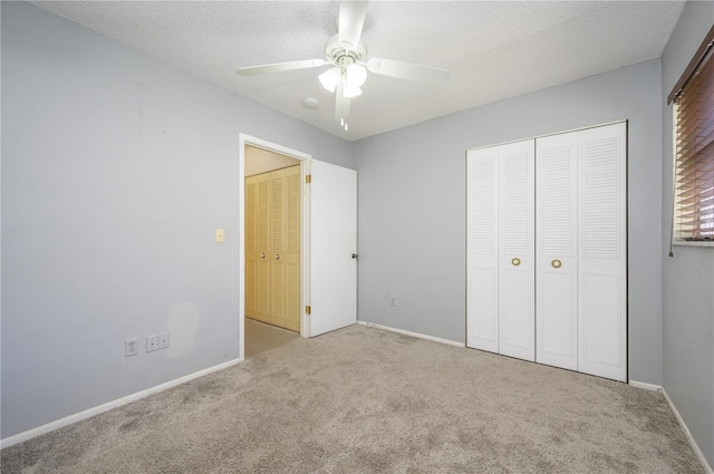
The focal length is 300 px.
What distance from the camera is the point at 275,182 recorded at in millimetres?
3902

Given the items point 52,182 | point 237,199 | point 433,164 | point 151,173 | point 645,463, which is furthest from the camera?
point 433,164

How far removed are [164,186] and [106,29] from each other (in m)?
1.04

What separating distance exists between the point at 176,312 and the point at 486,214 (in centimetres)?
292

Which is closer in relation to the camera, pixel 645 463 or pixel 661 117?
pixel 645 463

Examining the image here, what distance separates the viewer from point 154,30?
1944 millimetres

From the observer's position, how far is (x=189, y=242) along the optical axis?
239 centimetres

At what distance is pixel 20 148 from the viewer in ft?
5.45

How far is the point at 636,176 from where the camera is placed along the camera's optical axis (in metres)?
2.26

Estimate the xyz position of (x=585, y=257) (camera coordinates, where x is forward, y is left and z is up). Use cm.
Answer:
(246, -190, -17)

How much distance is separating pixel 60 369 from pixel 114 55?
206cm

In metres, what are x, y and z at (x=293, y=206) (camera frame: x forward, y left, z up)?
(3.62, 0.77, 0.37)

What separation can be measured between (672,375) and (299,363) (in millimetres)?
2710

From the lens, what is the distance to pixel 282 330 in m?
3.70

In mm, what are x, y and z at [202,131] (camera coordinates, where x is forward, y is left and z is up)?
(2490, 1303, 894)

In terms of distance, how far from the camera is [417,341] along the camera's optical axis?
3264 mm

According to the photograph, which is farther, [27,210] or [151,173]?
[151,173]

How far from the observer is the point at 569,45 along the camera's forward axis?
2059mm

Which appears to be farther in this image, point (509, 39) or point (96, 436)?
point (509, 39)

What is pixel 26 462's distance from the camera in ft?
4.87

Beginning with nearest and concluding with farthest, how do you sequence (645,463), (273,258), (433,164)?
(645,463), (433,164), (273,258)

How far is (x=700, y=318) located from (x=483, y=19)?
6.69 feet

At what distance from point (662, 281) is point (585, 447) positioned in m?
1.40
